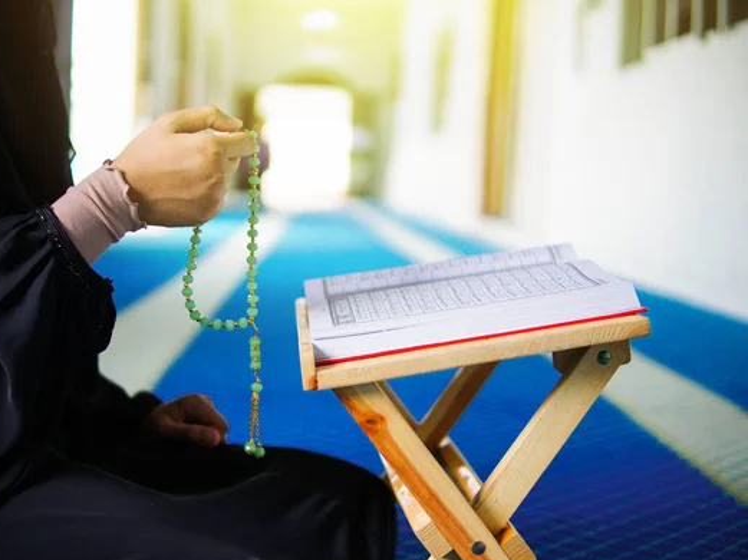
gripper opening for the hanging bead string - 6 centimetres.
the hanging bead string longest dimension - 29 centimetres.
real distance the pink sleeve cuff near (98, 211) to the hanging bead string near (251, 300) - 22 centimetres.
